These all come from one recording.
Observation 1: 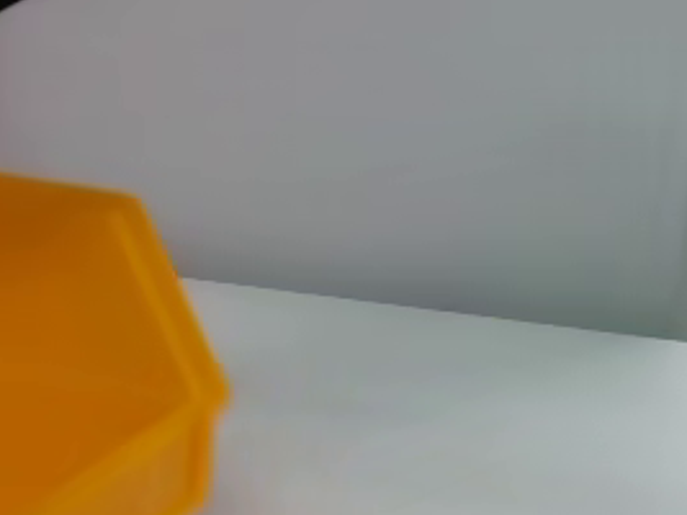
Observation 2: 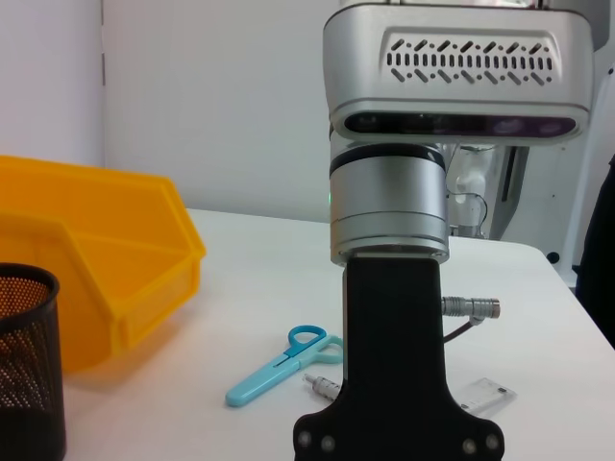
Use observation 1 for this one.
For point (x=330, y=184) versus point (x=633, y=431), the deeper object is point (x=330, y=184).
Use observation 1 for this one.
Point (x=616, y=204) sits 824 millimetres from the camera.
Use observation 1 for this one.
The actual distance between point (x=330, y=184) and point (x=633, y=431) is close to 255 millimetres.
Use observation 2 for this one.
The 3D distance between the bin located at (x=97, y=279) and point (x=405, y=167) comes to 238 millimetres.
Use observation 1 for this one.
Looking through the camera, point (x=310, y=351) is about 749 millimetres away.
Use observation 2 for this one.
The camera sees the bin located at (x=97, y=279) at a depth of 379 millimetres.
